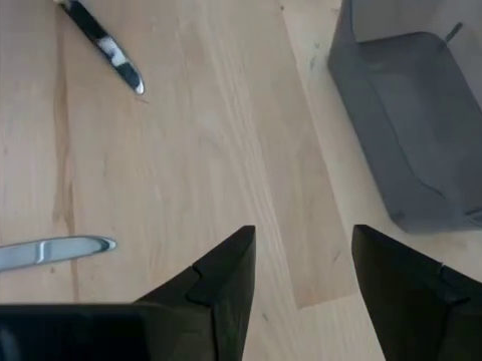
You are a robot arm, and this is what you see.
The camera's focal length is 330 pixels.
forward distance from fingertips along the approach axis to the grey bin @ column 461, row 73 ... 21.8 centimeters
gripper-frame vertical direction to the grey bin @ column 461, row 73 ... up
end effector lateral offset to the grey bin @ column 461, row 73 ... 16.2 centimeters right
